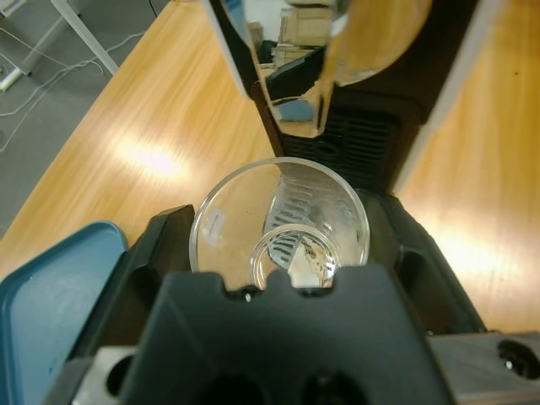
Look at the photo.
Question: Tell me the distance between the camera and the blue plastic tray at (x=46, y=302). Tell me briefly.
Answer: 25.4 cm, roughly.

